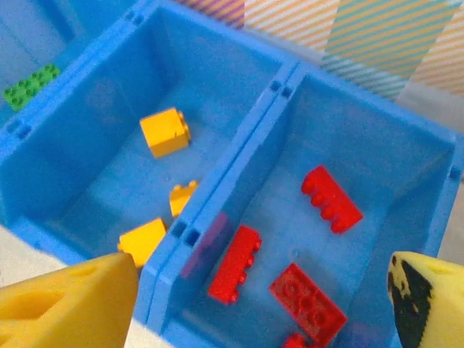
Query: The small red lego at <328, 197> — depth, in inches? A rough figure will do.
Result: around 13 inches
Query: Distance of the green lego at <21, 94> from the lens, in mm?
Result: around 368 millimetres
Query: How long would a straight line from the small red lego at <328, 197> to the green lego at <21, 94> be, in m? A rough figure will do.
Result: around 0.35 metres
